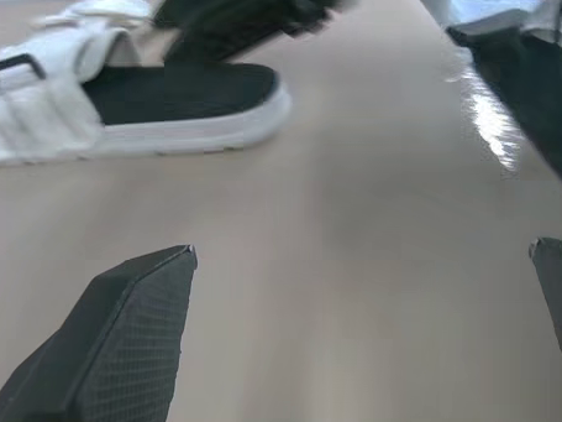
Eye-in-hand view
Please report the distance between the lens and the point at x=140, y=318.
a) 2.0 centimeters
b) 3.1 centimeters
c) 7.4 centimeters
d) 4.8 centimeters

c

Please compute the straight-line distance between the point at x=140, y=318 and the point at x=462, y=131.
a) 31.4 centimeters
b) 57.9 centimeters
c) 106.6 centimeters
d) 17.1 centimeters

a

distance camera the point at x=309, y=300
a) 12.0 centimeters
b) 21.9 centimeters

b

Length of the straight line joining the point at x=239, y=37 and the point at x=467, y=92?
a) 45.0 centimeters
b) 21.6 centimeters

b

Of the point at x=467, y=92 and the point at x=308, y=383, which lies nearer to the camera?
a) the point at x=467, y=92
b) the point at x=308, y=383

b

